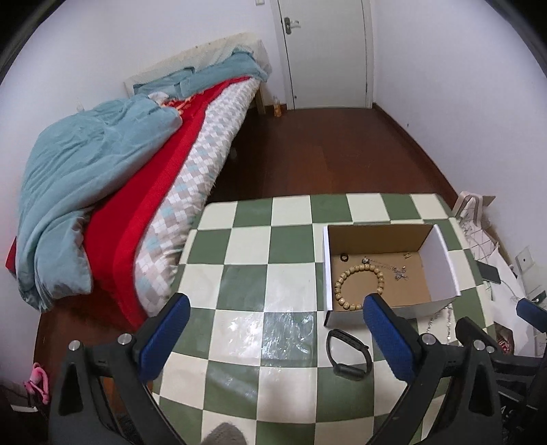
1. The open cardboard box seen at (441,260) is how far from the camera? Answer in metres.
0.231 m
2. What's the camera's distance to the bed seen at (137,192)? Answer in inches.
18.1 in
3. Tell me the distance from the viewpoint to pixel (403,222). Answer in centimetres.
35.3 cm
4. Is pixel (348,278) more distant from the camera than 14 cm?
yes
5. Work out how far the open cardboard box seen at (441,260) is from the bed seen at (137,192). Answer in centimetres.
66.2 cm
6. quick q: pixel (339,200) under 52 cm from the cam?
yes
